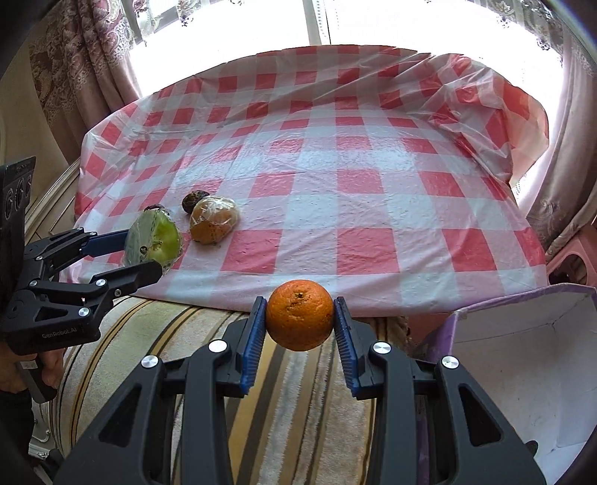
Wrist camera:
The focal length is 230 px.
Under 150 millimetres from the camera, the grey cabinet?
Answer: There isn't a grey cabinet in this view.
Relative to the camera, is the orange nearer than point (381, 129)?
Answer: yes
